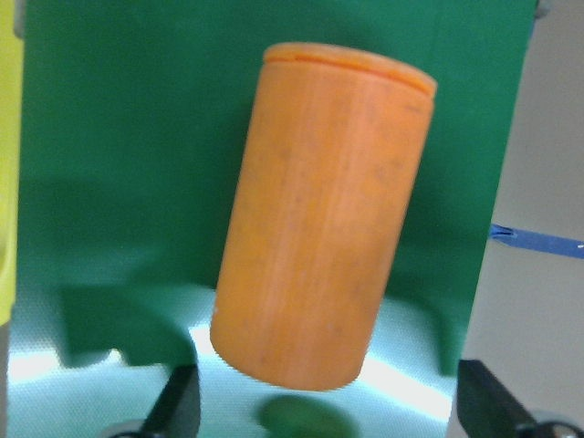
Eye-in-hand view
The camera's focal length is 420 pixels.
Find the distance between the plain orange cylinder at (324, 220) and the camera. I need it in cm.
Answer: 10.4
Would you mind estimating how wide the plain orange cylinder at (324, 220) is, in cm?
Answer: 4.6
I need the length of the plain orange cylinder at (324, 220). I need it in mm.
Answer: 86
